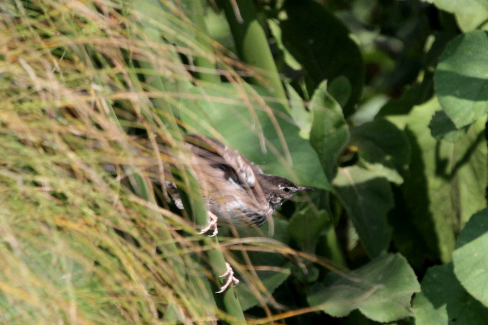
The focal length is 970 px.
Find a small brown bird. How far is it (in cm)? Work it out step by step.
Position in the image: (229, 187)
Edge pixels: (145, 144), (274, 211)
Apparent size = sqrt((274 - 145)^2 + (211 - 144)^2) = 145 px
Physical size ≈ 8.6 cm
Distance from the camera = focal length * physical size / apparent size = 970 * 8.6 / 145 = 57.5 cm
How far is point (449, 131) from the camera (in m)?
0.592
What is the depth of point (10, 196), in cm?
45.1
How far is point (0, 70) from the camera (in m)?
0.453
